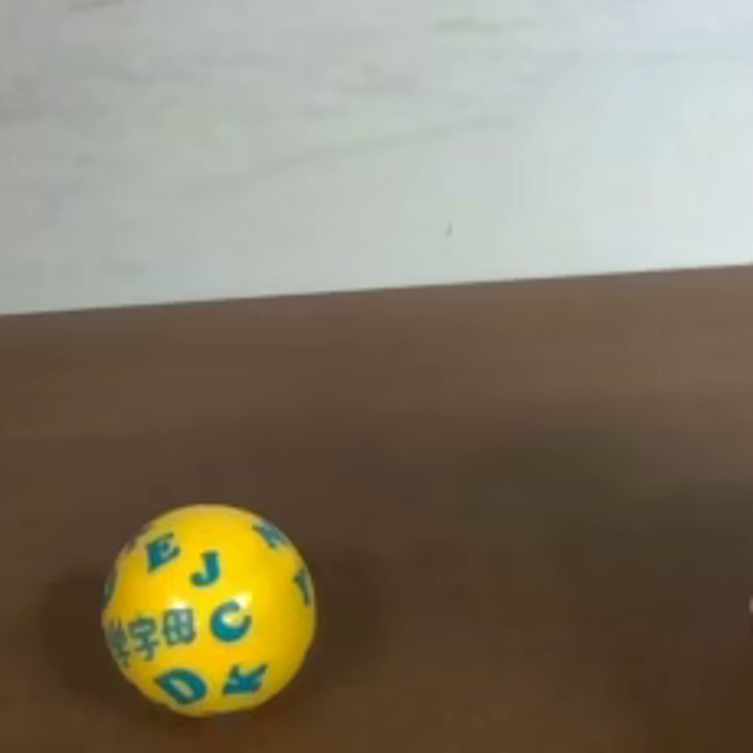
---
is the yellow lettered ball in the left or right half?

left

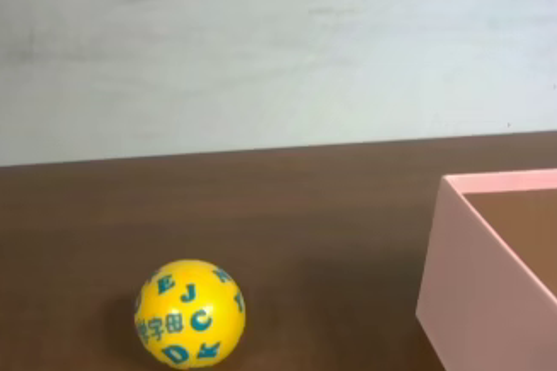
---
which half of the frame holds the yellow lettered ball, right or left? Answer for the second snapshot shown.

left

